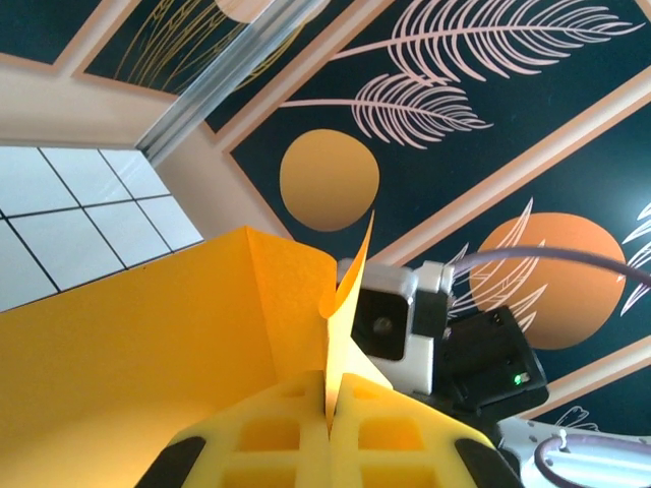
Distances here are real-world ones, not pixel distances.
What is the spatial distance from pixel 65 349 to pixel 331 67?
63.1cm

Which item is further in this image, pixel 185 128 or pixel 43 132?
pixel 185 128

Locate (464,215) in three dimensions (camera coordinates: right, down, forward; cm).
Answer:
(23.2, -5.2, 66.2)

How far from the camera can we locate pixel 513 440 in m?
0.309

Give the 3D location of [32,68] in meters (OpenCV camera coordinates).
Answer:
(-0.325, -0.198, 0.444)

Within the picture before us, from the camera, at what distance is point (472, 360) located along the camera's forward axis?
259 millimetres

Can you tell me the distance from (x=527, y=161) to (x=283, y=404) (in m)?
0.656

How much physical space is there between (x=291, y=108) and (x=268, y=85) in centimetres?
5.7

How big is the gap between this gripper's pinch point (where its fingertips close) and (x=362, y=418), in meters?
0.025

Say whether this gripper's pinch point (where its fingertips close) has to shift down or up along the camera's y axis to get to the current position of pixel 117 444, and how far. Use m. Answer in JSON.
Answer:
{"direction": "down", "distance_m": 0.044}

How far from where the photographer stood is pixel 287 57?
683 millimetres

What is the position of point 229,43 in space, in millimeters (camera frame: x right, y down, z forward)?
(-156, -336, 660)

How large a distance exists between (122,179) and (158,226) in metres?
0.091

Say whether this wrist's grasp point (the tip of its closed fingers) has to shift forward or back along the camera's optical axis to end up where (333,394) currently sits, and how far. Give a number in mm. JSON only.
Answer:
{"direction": "back", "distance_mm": 19}

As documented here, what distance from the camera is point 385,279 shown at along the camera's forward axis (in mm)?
189

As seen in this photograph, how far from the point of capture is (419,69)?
0.636 meters

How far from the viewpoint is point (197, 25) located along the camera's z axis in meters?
0.570

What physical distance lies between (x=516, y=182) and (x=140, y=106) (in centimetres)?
61.2

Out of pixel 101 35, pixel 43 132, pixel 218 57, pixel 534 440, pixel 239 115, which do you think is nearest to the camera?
pixel 534 440

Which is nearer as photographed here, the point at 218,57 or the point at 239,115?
the point at 218,57

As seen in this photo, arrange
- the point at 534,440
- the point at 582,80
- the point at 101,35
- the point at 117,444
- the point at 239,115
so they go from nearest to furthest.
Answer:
the point at 117,444 < the point at 534,440 < the point at 101,35 < the point at 582,80 < the point at 239,115

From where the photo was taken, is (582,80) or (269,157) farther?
(269,157)

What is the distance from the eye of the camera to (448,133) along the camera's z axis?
64.4 centimetres

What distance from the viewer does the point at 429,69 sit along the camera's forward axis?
0.632 meters

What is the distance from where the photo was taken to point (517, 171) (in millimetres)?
628

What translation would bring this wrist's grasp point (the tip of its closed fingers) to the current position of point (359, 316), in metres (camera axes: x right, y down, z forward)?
(0.016, 0.000, 0.104)

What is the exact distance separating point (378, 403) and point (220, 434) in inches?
1.14
